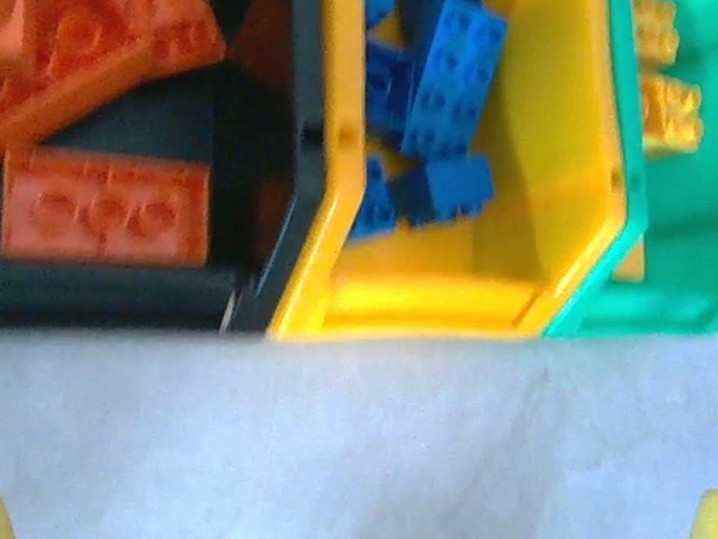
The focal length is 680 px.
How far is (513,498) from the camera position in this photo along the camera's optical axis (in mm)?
311

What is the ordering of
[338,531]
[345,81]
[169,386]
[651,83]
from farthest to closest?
1. [651,83]
2. [338,531]
3. [169,386]
4. [345,81]

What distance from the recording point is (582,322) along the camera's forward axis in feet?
0.955

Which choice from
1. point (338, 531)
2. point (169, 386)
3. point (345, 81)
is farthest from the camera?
point (338, 531)

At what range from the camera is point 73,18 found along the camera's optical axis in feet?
0.671

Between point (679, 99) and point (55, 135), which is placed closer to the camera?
point (55, 135)

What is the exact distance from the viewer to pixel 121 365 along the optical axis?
23.5cm

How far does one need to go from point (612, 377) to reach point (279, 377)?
0.184m

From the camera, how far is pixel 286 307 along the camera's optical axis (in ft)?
0.721

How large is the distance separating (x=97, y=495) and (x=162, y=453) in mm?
25

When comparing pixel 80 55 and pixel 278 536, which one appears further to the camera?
pixel 278 536

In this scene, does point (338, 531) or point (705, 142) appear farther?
point (705, 142)

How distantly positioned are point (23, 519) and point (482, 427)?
0.622 ft

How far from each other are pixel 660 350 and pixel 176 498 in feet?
0.876

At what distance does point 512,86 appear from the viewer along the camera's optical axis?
0.290 metres

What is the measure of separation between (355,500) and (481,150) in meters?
0.160

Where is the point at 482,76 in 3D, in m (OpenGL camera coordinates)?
(0.051, 0.079, -0.279)

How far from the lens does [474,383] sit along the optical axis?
308 mm

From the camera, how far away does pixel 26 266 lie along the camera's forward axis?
0.183 meters

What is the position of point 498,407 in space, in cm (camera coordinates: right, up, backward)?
(6.4, -6.3, -31.3)

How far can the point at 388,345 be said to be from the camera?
28.8 cm

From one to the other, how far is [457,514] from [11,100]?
0.775ft

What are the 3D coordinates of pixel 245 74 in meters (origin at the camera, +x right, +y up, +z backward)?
(-0.039, 0.066, -0.230)
